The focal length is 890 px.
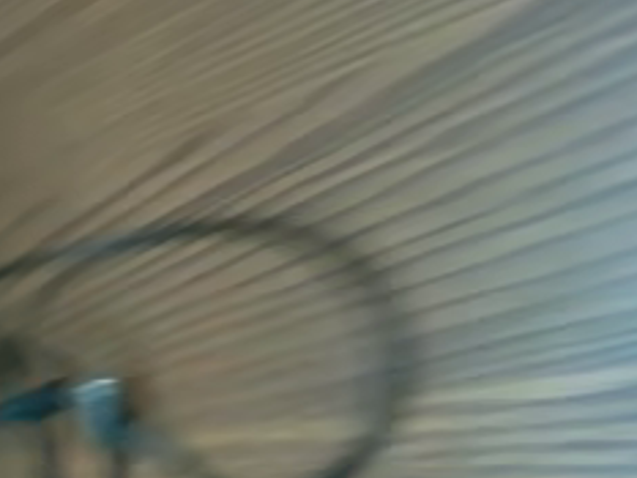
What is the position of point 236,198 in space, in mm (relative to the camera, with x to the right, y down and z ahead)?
(-34, -17, 358)

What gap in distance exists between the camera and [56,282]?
41.3 cm

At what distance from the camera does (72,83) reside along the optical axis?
41.6 centimetres

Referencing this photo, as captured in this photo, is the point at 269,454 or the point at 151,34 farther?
the point at 151,34

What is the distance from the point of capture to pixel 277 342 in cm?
34.2

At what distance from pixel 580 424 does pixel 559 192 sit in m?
0.072

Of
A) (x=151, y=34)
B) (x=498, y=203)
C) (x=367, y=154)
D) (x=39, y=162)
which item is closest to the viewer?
(x=498, y=203)

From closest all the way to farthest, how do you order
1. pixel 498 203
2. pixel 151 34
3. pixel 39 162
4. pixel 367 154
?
1. pixel 498 203
2. pixel 367 154
3. pixel 151 34
4. pixel 39 162

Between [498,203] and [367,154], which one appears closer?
[498,203]

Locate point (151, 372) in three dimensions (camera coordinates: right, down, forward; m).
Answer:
(-0.072, 0.058, 0.376)

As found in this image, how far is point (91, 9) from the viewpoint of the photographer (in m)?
0.412

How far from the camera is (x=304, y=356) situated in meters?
0.335

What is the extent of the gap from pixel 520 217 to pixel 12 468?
0.277 meters

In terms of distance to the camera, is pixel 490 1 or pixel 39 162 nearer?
pixel 490 1

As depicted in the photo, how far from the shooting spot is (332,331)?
0.330 metres

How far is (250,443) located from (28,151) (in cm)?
19.1

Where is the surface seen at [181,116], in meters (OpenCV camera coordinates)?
(-0.059, -0.053, 0.377)

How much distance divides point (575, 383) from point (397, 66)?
12.4 cm

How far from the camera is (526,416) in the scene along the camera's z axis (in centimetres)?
29.0

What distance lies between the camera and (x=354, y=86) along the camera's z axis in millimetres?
332

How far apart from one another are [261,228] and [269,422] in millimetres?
75

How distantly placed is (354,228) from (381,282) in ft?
0.075

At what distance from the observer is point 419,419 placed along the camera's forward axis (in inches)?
12.16
